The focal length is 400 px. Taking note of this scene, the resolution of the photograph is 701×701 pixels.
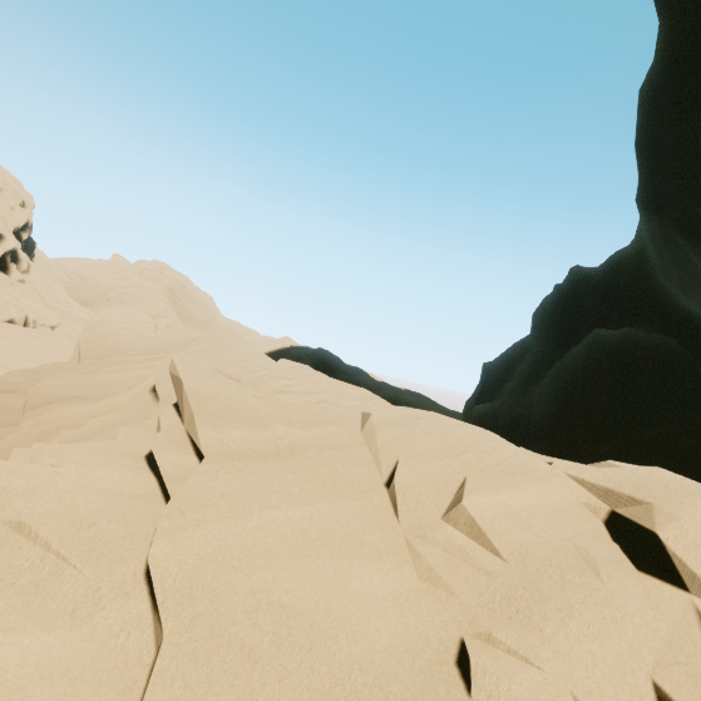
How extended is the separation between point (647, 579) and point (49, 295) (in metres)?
50.9

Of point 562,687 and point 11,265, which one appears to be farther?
point 11,265

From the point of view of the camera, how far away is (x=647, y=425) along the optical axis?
10915 mm

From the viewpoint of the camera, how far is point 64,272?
52.3 m

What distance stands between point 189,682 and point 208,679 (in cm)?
10

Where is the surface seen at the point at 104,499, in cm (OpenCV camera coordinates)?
(-194, 119, 317)

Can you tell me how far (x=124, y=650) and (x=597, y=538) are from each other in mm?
3624

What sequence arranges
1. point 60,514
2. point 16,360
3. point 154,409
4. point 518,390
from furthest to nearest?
1. point 16,360
2. point 518,390
3. point 154,409
4. point 60,514

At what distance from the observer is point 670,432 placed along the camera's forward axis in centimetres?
1017

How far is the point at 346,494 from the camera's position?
11.8 feet

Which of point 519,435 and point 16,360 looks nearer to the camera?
point 519,435

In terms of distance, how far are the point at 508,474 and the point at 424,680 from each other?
2071mm

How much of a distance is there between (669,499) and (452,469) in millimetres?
1797

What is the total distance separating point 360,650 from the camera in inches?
93.6

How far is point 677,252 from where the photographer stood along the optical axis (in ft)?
32.9

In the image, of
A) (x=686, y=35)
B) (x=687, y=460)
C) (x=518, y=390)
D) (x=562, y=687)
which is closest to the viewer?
(x=562, y=687)

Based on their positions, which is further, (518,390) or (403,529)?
(518,390)

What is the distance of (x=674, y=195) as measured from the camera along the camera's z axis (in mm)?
9201

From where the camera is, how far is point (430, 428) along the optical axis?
4588 millimetres

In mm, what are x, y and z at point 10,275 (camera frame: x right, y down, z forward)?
(-30597, -6651, 37581)

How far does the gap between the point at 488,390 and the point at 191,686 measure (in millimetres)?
22880

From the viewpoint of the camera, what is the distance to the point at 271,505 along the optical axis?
10.6 feet

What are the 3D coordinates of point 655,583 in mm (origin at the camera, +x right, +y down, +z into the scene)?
(2343, 1796, 2922)
